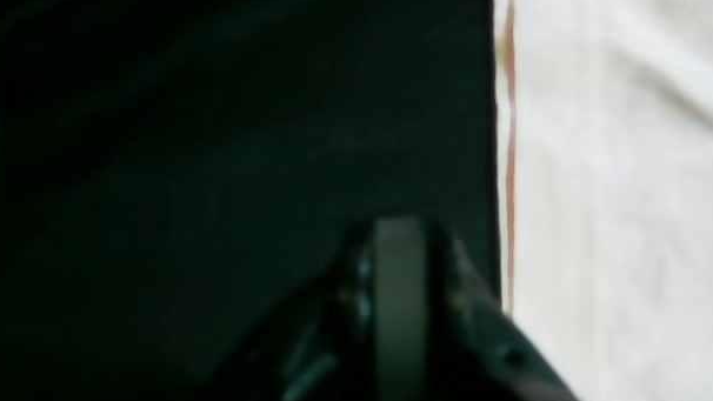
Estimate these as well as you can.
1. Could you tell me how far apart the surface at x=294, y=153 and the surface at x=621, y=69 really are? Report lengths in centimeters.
10.3
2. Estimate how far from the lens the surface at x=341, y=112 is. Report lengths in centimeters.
21.4
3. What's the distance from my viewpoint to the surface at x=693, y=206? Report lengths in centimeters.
17.1
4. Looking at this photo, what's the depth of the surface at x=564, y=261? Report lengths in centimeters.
17.3
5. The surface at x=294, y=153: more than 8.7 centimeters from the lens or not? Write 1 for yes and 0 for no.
1
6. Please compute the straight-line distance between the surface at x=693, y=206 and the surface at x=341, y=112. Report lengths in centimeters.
11.0
